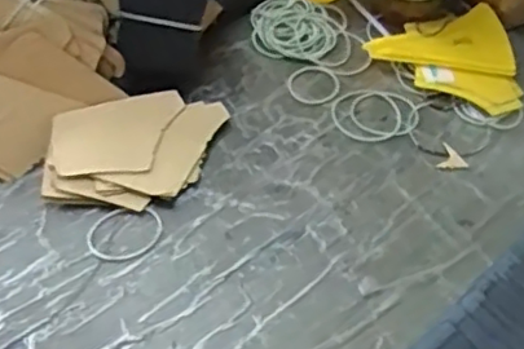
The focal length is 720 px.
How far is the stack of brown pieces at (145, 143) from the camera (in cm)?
52.7
